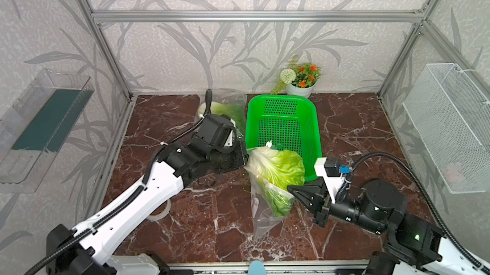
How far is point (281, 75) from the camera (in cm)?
110.2
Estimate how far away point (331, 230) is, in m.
0.850
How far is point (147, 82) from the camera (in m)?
1.217
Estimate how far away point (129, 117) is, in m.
1.163
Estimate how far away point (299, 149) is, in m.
1.033
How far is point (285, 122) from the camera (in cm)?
111.9
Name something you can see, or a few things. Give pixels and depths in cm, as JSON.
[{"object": "potted flower plant", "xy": [300, 81], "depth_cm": 110.1}]
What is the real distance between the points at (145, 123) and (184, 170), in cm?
70.8
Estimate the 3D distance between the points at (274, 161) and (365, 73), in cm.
78.2
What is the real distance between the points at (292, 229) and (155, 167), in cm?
54.4
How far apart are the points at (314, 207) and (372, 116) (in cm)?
72.4
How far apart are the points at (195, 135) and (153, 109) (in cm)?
67.8
